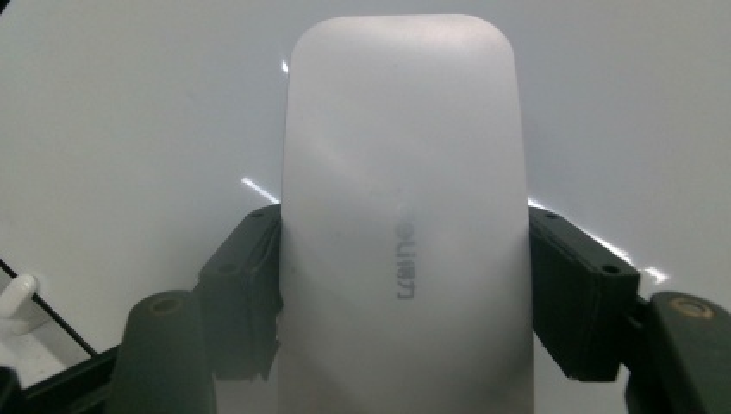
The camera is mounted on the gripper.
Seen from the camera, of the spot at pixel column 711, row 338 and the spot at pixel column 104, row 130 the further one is the spot at pixel column 104, row 130.
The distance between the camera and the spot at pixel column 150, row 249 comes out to 17.7 centimetres.
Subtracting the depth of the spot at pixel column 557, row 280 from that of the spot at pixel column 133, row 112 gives 11.3 centimetres.
